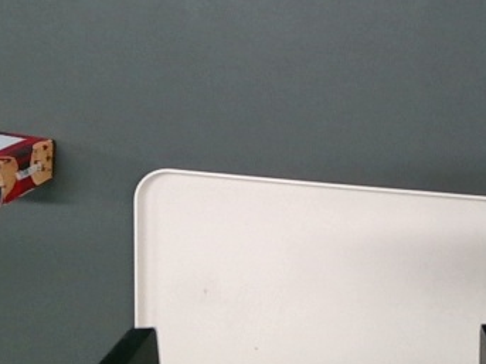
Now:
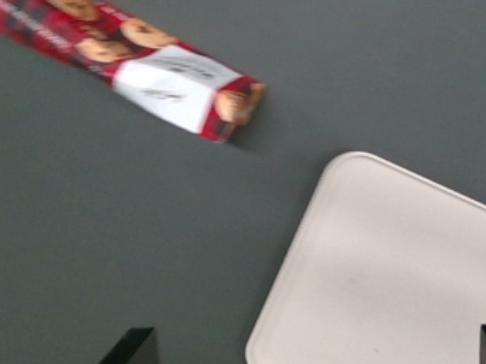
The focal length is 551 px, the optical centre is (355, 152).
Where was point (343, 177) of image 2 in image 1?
[156, 198]
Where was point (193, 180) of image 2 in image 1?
[29, 247]
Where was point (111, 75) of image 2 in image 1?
out of view
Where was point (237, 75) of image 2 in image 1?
[17, 141]
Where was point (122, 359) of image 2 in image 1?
on the gripper
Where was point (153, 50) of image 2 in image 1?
out of view
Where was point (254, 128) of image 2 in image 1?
[59, 181]
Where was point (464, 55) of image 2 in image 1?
[215, 49]
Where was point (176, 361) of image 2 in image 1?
out of view
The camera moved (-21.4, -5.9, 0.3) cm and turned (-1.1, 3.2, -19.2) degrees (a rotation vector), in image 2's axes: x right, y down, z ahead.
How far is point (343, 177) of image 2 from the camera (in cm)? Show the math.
Match in image 1: (156, 198)
Lens distortion: small
Without the rotation = (156, 198) rotated by (1.1, -3.2, 19.2) degrees = (119, 114)
Parallax in x = 119 - 343 = -224 px
Pixels from centre = 119 - 355 = -236 px
Depth = (focal length * move right - pixels from centre * move ahead) / parallax = (551 * (-21.4) - (-236) * 0.3) / (-224) = (-11791.4 - (-70.8)) / (-224) = -11720.6 / (-224) = 52.3 cm
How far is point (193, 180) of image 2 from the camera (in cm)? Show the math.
Match in image 1: (29, 247)
Lens distortion: small
Without the rotation = (29, 247) rotated by (1.1, -3.2, 19.2) degrees = (-25, 118)
Parallax in x = -25 - 193 = -218 px
Pixels from centre = -25 - 355 = -380 px
Depth = (focal length * move right - pixels from centre * move ahead) / parallax = (551 * (-21.4) - (-380) * 0.3) / (-218) = (-11791.4 - (-114)) / (-218) = -11677.4 / (-218) = 53.6 cm
